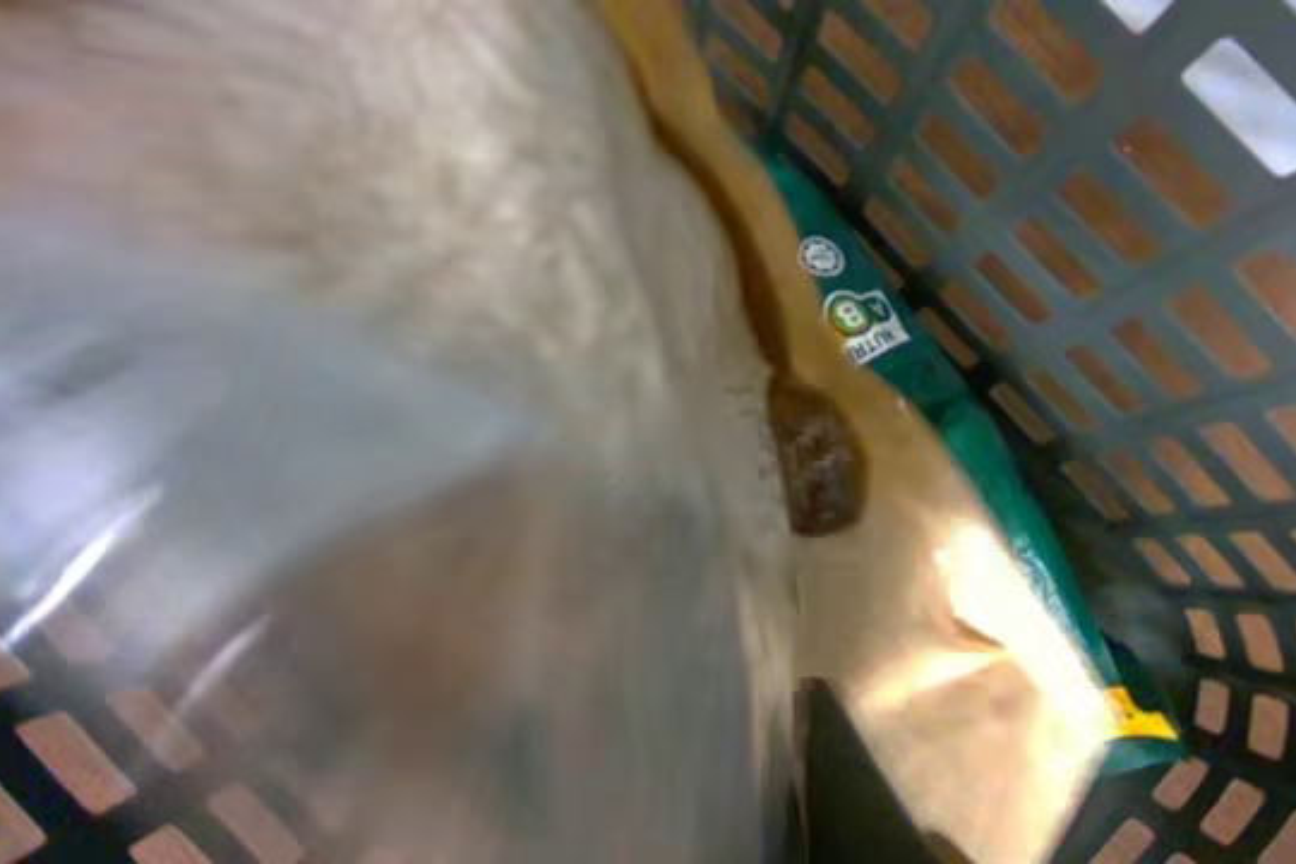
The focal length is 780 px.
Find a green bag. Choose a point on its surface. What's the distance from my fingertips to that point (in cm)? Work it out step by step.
Where the fingertips would meet: at (749, 715), depth ~ 9.5 cm
Green bag: at (889, 344), depth ~ 24.8 cm
Ahead = object depth - fingertip depth = 24.8 - 9.5 = 15.3 cm
Right of the fingertips ~ 4.4 cm
Down from the fingertips ~ -6.2 cm
Total distance = sqrt(ahead**2 + right**2 + down**2) = sqrt(15.3**2 + 4.4**2 + (-6.2)**2) = 17.1 cm
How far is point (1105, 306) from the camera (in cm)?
19.8
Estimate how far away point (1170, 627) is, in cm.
27.4
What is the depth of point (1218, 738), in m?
0.252
